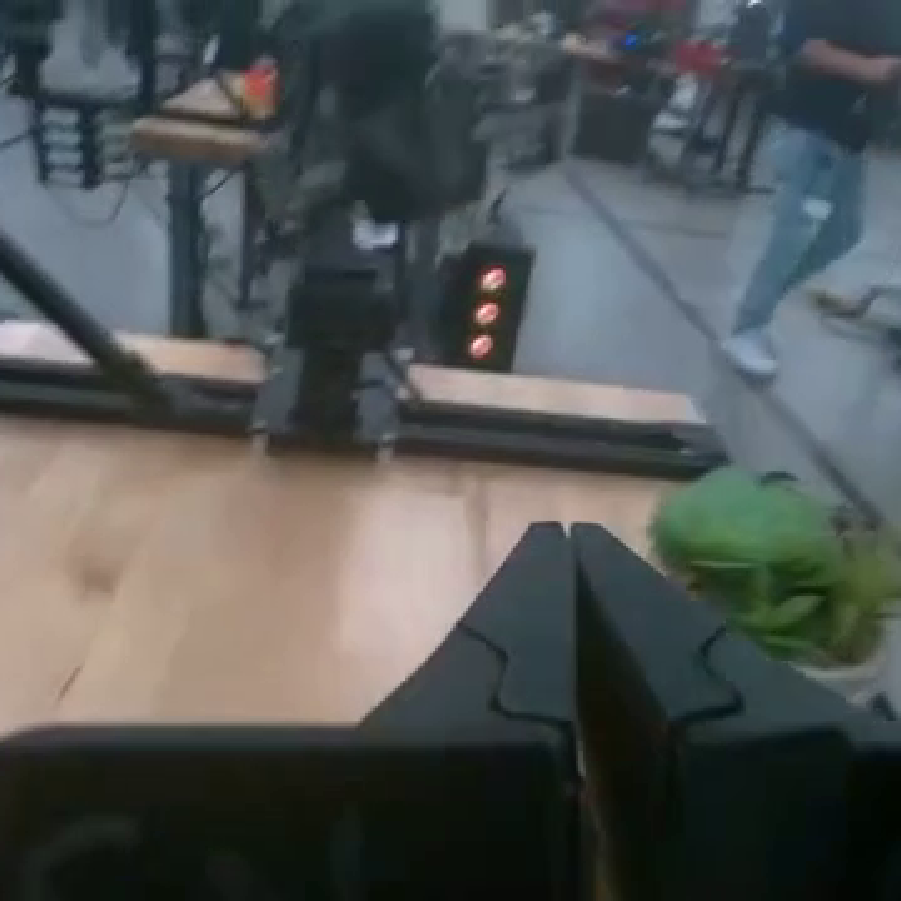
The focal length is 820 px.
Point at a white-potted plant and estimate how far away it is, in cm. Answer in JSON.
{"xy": [804, 574], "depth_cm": 39.2}
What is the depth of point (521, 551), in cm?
9.7
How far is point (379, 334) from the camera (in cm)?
67.3
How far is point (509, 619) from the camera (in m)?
0.077
